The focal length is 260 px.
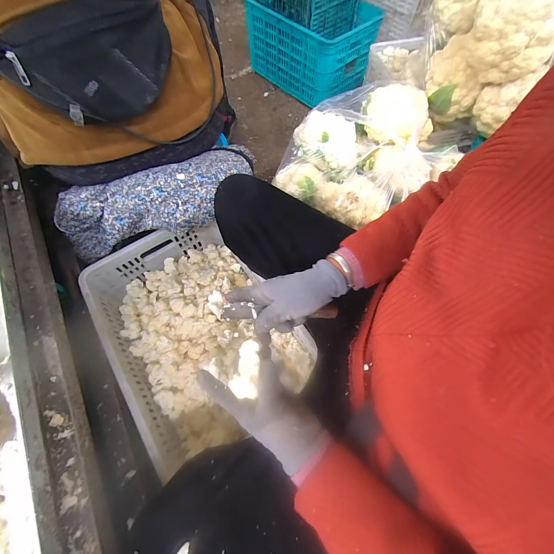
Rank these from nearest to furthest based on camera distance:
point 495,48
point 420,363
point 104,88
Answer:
point 420,363, point 104,88, point 495,48

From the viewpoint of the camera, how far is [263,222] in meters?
0.448

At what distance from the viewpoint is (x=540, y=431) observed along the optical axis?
0.131 metres

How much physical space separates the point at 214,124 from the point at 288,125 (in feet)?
2.493

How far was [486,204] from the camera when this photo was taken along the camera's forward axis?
15.7 centimetres

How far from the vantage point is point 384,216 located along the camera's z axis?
0.337 metres

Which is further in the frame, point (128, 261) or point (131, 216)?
point (128, 261)

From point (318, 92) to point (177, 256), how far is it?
40.29 inches

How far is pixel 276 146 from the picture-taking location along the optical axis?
1.147 metres

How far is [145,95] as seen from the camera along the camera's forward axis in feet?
1.487

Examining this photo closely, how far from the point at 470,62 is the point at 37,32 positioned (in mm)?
830

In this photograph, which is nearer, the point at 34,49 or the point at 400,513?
the point at 400,513

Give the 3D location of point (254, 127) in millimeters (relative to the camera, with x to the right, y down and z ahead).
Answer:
(-104, -682, 1197)

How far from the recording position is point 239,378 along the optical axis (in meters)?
0.329

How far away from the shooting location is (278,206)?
1.516ft

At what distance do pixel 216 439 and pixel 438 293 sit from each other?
0.515 metres

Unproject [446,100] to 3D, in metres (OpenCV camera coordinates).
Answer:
(0.442, -0.459, 0.686)

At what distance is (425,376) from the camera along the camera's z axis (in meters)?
0.176

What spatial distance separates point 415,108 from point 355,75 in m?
0.817

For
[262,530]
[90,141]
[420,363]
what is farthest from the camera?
[90,141]

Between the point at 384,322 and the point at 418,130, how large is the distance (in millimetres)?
660

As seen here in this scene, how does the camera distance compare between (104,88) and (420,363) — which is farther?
(104,88)

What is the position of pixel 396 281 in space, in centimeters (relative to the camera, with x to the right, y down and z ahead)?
(8.6, 0.3, 19.0)
